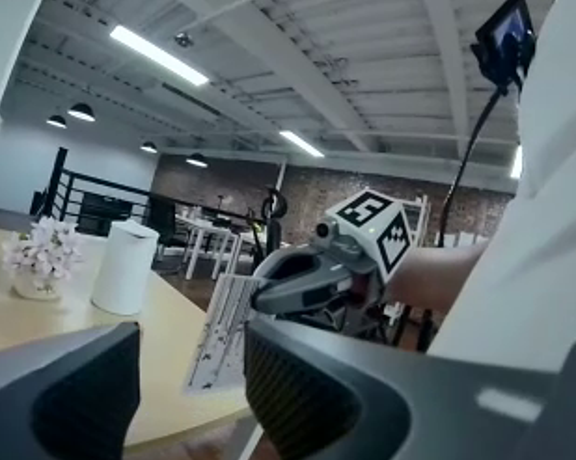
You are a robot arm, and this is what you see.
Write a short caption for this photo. Hand-held gripper beside a table in an open office
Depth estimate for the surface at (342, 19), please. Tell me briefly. It's 2.3 metres away.
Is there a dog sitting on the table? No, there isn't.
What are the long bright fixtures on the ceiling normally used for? They are used to light up the room.
